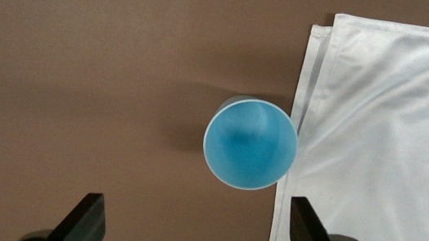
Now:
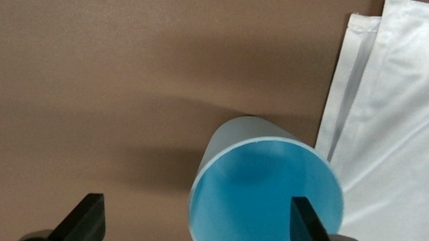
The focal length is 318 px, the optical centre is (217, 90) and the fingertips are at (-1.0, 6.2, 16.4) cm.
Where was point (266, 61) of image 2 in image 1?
[255, 58]
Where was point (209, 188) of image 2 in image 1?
[215, 138]
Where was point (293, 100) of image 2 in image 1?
[274, 84]
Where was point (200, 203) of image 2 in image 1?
[209, 145]
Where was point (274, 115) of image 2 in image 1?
[261, 94]
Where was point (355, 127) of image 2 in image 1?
[317, 103]
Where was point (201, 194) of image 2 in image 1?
[210, 141]
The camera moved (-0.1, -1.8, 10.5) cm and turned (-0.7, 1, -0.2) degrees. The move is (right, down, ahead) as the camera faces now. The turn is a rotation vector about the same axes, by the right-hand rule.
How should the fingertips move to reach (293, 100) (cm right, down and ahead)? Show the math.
In image 1: (274, 84)
Lens distortion: small
Corrected for the turn = (274, 84) rotated by (0.7, -1, 0.2) degrees = (268, 80)
Disparity in x = 268 - 293 = -25 px
Pixels from centre = 268 - 217 = 51 px
Depth = (focal length * move right - pixels from centre * move ahead) / disparity = (318 * (-0.1) - 51 * 10.5) / (-25) = (-31.8 - 535.5) / (-25) = -567.3 / (-25) = 22.7 cm
Right of the camera = (x - centre x) * depth / focal length = (293 - 217) * 22.7 / 318 = 5.4 cm
Down from the camera = (y - centre y) * depth / focal length = (100 - 90) * 22.7 / 318 = 0.7 cm
Offset = (right, down, depth) - fingertips = (5.4, 0.7, 22.7) - (-1.0, 6.2, 16.4) = (6.4, -5.5, 6.3) cm
Between the fingers? no
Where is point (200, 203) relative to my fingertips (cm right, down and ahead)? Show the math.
In image 1: (209, 145)
Lens distortion: small
Corrected for the turn = (209, 145) rotated by (0.7, -1, 0.2) degrees = (203, 141)
Disparity in y = 141 - 203 = -62 px
Pixels from centre = 141 - 90 = 51 px
Depth = (focal length * move down - pixels from centre * move ahead) / disparity = (318 * (-1.8) - 51 * 10.5) / (-62) = (-572.4 - 535.5) / (-62) = -1107.9 / (-62) = 17.9 cm
Right of the camera = (x - centre x) * depth / focal length = (200 - 217) * 17.9 / 318 = -1.0 cm
Down from the camera = (y - centre y) * depth / focal length = (203 - 90) * 17.9 / 318 = 6.4 cm
Offset = (right, down, depth) - fingertips = (-1.0, 6.4, 17.9) - (-1.0, 6.2, 16.4) = (0.0, 0.2, 1.5) cm
Between the fingers? maybe
